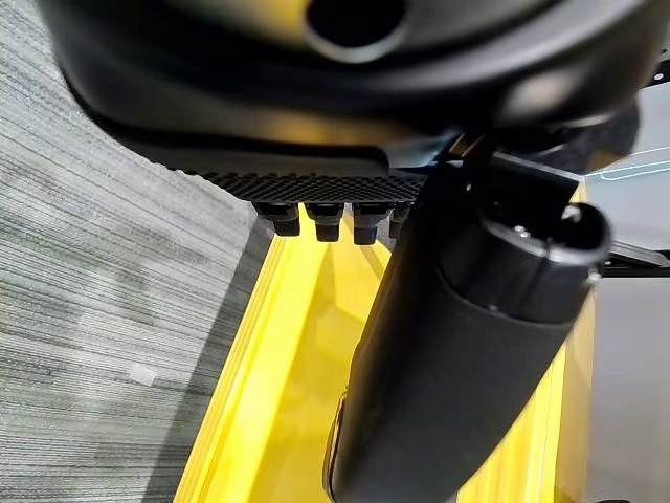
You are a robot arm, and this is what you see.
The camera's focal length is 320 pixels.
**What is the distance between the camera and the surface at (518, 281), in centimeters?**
Roughly 5.5 centimeters.

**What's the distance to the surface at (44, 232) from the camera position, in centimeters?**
Roughly 44.5 centimeters.

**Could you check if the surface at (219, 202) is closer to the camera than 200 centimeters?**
Yes.

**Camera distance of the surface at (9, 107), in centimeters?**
Roughly 40.9 centimeters.

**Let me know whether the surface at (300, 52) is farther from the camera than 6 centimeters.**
No.

